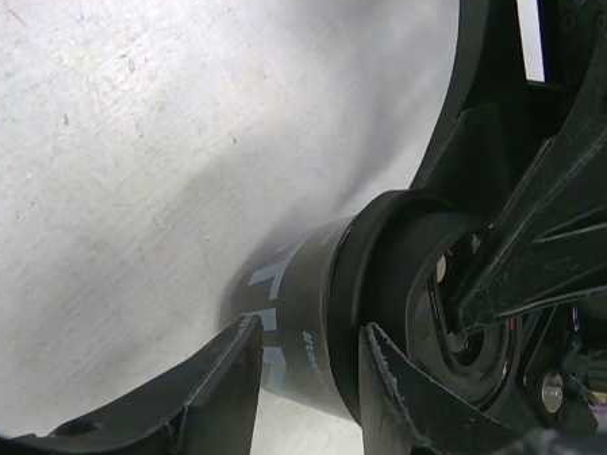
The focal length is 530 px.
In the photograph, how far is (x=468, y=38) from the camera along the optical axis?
21.0 cm

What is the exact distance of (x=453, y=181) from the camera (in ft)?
0.700

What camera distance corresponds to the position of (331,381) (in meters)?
0.160

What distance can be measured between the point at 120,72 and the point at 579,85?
0.177 metres

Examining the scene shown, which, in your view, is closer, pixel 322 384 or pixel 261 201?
pixel 322 384

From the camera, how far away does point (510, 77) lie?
0.686 feet

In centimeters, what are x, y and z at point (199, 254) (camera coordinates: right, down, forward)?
(-4.5, 1.2, 23.3)

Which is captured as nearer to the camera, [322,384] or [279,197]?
[322,384]

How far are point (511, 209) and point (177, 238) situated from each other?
5.32 inches

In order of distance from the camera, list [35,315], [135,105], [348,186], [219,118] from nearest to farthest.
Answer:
[35,315]
[135,105]
[219,118]
[348,186]

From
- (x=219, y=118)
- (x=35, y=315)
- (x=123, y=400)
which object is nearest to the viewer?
(x=123, y=400)

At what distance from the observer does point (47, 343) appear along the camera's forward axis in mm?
193

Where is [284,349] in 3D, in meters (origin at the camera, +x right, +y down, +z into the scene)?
(-0.006, 0.042, 0.182)

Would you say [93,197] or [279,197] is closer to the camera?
[93,197]

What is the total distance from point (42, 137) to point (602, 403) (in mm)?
454

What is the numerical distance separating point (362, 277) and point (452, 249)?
0.109 ft

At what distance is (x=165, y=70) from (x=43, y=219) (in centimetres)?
8.2

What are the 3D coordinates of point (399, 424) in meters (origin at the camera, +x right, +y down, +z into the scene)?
(0.014, 0.029, 0.075)

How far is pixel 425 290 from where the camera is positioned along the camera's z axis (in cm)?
15.4

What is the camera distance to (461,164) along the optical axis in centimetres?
21.2

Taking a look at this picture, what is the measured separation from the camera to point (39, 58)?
206 mm

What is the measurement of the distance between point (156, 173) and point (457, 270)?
131 mm

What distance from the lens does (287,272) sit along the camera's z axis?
0.191 metres
